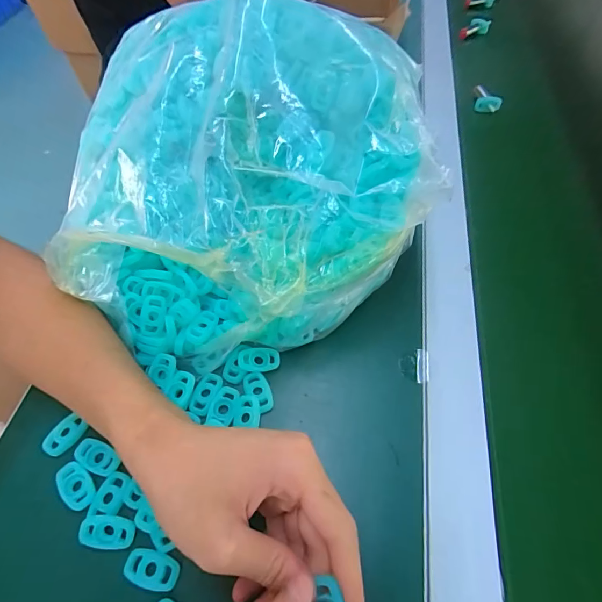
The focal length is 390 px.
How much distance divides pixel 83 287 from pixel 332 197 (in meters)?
0.190

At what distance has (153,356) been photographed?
0.298 m

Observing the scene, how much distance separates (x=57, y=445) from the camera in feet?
0.906

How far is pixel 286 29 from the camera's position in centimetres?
34.0

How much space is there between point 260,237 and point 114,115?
211 mm

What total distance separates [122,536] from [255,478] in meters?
0.116

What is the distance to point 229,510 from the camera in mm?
194

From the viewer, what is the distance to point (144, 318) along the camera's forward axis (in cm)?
30.4

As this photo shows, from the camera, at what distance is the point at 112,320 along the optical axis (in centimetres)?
30.0

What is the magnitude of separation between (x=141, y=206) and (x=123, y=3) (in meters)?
0.583

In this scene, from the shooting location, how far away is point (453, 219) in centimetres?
35.3

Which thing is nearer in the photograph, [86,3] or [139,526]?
[139,526]

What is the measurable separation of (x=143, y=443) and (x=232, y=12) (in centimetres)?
35.8

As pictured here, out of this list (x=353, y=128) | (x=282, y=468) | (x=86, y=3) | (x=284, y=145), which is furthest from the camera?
(x=86, y=3)

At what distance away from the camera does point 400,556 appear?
0.292 metres

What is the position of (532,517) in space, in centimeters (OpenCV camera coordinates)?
(49.3, 46.0, 83.8)

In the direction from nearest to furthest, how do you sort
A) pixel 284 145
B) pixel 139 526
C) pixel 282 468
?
pixel 282 468 → pixel 139 526 → pixel 284 145

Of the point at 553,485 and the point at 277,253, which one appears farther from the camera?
the point at 553,485

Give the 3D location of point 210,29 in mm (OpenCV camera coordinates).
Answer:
(-80, -240, 350)

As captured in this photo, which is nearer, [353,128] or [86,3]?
[353,128]

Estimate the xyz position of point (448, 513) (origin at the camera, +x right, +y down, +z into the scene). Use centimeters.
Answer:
(13.0, 18.7, 34.8)

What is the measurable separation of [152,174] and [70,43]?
1648 millimetres

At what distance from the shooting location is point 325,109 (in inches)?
13.11
